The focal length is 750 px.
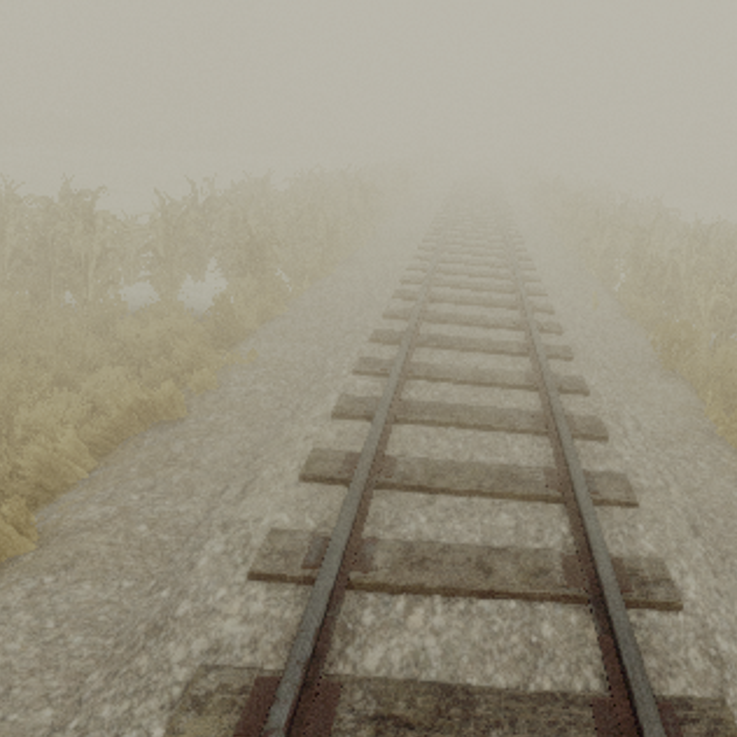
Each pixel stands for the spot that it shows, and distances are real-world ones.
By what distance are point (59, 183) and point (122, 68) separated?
99.2 feet

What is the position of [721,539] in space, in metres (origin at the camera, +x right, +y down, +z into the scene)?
(2.62, 1.27, 5.30)

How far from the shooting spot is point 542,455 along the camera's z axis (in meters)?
6.23

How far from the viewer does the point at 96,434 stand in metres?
7.08

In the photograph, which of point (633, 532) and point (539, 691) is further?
point (633, 532)

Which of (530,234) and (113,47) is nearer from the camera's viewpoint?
(530,234)

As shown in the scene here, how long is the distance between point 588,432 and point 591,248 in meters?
10.5

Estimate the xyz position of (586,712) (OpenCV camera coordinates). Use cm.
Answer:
(102, 157, 347)

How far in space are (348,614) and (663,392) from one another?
5532mm

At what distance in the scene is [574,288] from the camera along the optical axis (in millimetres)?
14017

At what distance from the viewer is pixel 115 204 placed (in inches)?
1133

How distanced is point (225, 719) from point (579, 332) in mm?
7974

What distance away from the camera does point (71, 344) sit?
9281 millimetres

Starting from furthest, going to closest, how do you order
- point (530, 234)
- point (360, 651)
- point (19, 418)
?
point (530, 234)
point (19, 418)
point (360, 651)

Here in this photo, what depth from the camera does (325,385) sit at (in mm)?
7681

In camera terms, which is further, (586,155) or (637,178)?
(586,155)

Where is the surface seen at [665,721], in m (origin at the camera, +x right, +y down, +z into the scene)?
(1.37, 1.60, 3.40)

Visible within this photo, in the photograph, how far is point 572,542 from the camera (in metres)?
4.95

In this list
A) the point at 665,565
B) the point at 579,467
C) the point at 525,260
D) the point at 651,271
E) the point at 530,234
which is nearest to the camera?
the point at 665,565
